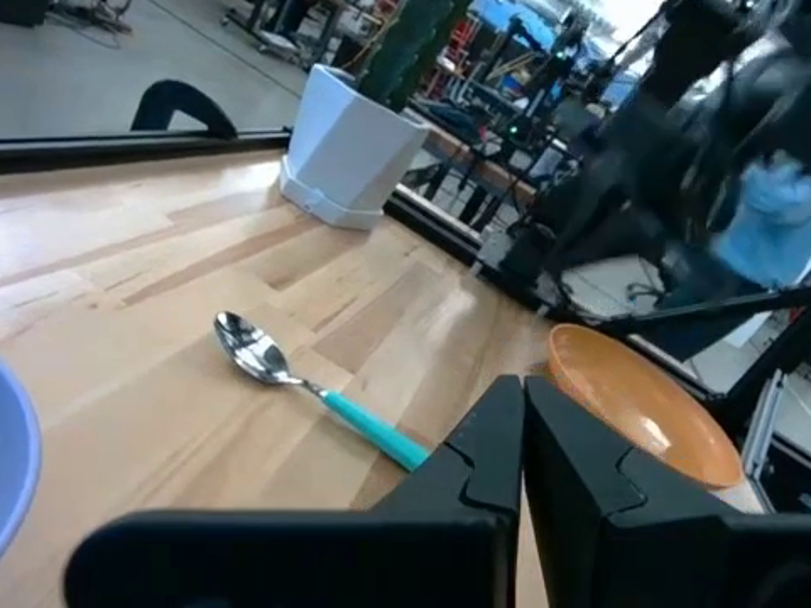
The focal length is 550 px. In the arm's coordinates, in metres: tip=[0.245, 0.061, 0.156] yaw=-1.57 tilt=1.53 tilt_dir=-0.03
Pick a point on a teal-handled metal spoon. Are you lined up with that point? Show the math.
Teal-handled metal spoon: pixel (252, 352)
Going straight down, the gripper lands: below the image
Error right in the image ≈ -0.084 m
Error up in the image ≈ 0.219 m
Image right, in the arm's axes = (cos(yaw), sin(yaw)) = (cos(-1.57), sin(-1.57)) = (0.001, -1.000)
Image up, in the arm's axes = (-sin(yaw), cos(yaw)) = (1.000, 0.001)
Move = error right · image right + error up · image up = -0.084 · (0.001, -1.000) + 0.219 · (1.000, 0.001) = (0.219, 0.084) m
Goal = tip + move = (0.245, 0.061) + (0.219, 0.084) = (0.464, 0.145) m
Distance to move = √(0.219² + 0.084²) = 0.235 m
Lined up (within 0.02 m)? 0.235 ≥ 0.02, so no
